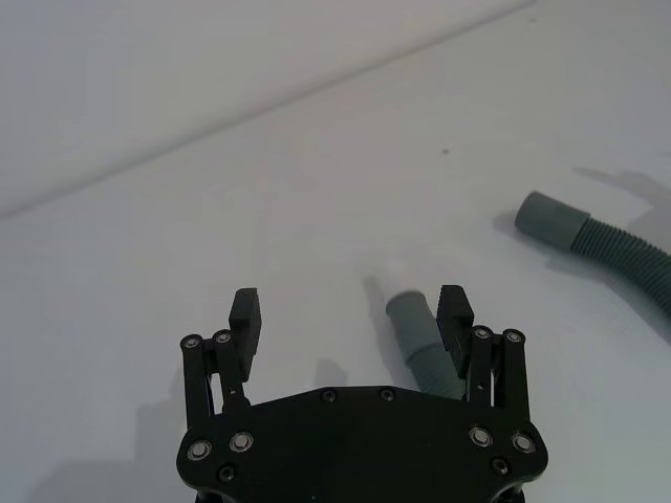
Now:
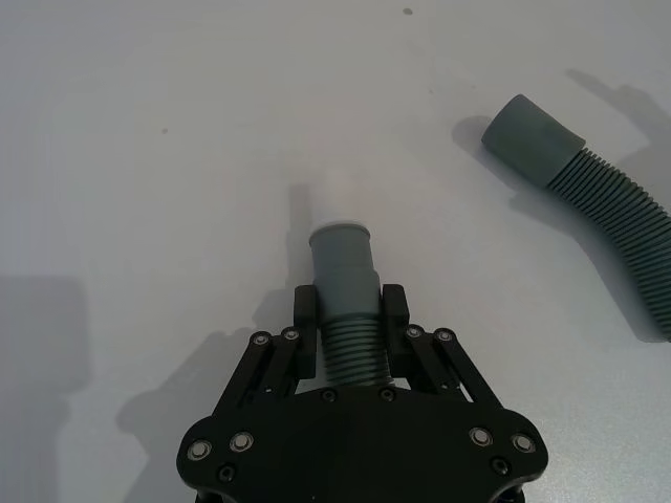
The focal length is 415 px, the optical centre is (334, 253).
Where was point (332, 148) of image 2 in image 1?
[410, 245]
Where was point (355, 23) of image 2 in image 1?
[412, 165]
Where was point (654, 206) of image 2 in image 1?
[653, 249]
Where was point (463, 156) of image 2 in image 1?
[503, 238]
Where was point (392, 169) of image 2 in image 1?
[453, 253]
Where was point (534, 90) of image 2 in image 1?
[549, 186]
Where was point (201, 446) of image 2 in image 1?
on the gripper
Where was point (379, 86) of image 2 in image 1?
[434, 202]
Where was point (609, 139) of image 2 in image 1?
[618, 210]
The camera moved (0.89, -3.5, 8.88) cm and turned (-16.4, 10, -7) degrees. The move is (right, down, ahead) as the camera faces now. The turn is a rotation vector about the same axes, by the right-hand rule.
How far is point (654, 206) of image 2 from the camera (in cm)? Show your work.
In image 1: (653, 249)
Lens distortion: small
Without the rotation = (653, 249) rotated by (16.4, -10, 7) degrees = (563, 166)
Disparity in x = 563 - 654 = -91 px
Pixels from centre = 563 - 334 = 229 px
Depth = (focal length * move right - pixels from centre * move ahead) / disparity = (415 * 0.89 - 229 * 8.88) / (-91) = (369.35 - 2033.52) / (-91) = -1664.17 / (-91) = 18.3 cm
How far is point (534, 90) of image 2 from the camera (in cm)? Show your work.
In image 1: (549, 186)
Lens distortion: small
Without the rotation = (549, 186) rotated by (16.4, -10, 7) degrees = (490, 89)
Disparity in x = 490 - 534 = -44 px
Pixels from centre = 490 - 334 = 156 px
Depth = (focal length * move right - pixels from centre * move ahead) / disparity = (415 * 0.89 - 156 * 8.88) / (-44) = (369.35 - 1385.28) / (-44) = -1015.93 / (-44) = 23.1 cm
